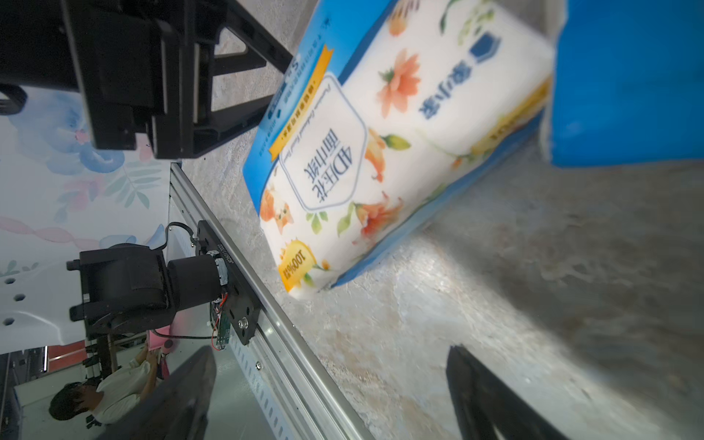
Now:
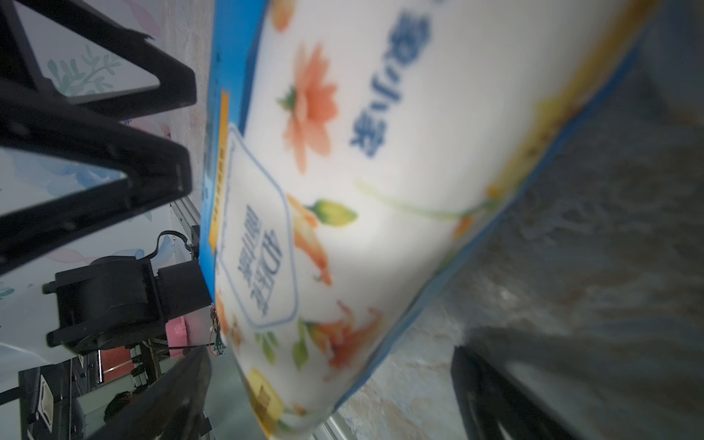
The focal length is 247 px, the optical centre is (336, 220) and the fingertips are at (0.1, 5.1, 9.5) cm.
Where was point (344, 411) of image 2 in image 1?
[359, 406]
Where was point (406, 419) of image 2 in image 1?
[422, 413]
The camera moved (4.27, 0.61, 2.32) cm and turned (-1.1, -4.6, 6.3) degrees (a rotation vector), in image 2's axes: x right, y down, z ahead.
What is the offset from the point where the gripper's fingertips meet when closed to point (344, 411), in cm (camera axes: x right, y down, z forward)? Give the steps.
Match in image 1: (359, 406)
Lens distortion: small
Without the rotation = (359, 406) rotated by (1.1, 4.6, -6.3) degrees = (399, 396)
Shift in x = 399 - 344 = 55 px
Pixels from centre = 399 - 336 = 63 px
Depth = (focal length · move right - pixels from centre · move ahead) / shift = (247 · 4.27 - 63 · 2.32) / 55 = (1054.69 - 146.16) / 55 = 908.53 / 55 = 16.5 cm
Right of the camera ≈ 0.6 cm
Down from the camera ≈ 12.0 cm
From the fingertips = (right, down, depth) - fingertips = (0.6, 12.0, 16.5) - (0.1, 5.1, 9.5) = (0.5, 6.9, 7.0) cm
Between the fingers? no
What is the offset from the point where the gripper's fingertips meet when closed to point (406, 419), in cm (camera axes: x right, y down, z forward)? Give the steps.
Match in image 1: (422, 413)
Lens distortion: small
Without the rotation = (422, 413) rotated by (1.1, 4.6, -6.3) degrees = (465, 400)
Shift in x = 465 - 406 = 59 px
Pixels from centre = 465 - 336 = 129 px
Depth = (focal length · move right - pixels from centre · move ahead) / shift = (247 · 4.27 - 129 · 2.32) / 59 = (1054.69 - 299.28) / 59 = 755.41 / 59 = 12.8 cm
Right of the camera ≈ 3.6 cm
Down from the camera ≈ 9.7 cm
From the fingertips = (right, down, depth) - fingertips = (3.6, 9.7, 12.8) - (0.1, 5.1, 9.5) = (3.5, 4.6, 3.3) cm
Between the fingers? no
